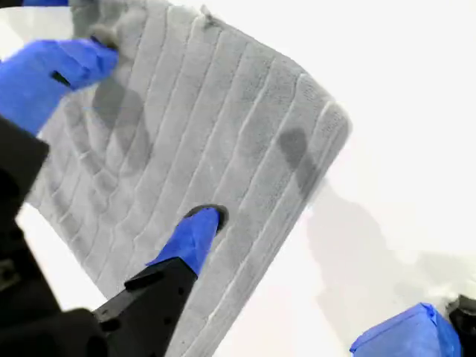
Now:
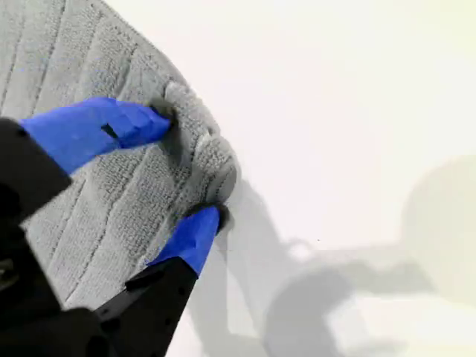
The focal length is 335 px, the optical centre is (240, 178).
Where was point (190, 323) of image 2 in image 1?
[319, 260]
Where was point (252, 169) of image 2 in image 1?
[363, 129]
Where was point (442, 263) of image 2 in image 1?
out of view
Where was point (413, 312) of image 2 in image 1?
out of view
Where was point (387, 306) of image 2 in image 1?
out of view
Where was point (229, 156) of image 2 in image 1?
[345, 123]
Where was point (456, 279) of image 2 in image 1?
out of view
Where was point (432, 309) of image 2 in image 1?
out of view
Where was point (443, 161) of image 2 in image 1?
out of view
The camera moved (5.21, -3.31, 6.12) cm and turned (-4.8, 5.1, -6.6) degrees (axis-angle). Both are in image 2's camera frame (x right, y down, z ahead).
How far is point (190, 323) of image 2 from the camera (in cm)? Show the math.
In image 1: (319, 260)
Lens distortion: small
Without the rotation = (319, 260) rotated by (4.8, -5.1, 6.6) degrees = (279, 236)
Shift in x = 279 − 190 = 89 px
Pixels from centre = 279 − 240 = 39 px
Depth = (focal length × move right − pixels from centre × move ahead) ÷ shift = (335 × 5.21 − 39 × 6.12) ÷ 89 = (1745.35 − 238.68) ÷ 89 = 1506.67 ÷ 89 = 16.9 cm
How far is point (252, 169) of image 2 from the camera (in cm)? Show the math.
In image 1: (363, 129)
Lens distortion: small
Without the rotation = (363, 129) rotated by (4.8, -5.1, 6.6) degrees = (338, 114)
Shift in x = 338 − 252 = 86 px
Pixels from centre = 338 − 240 = 98 px
Depth = (focal length × move right − pixels from centre × move ahead) ÷ shift = (335 × 5.21 − 98 × 6.12) ÷ 86 = (1745.35 − 599.76) ÷ 86 = 1145.59 ÷ 86 = 13.3 cm
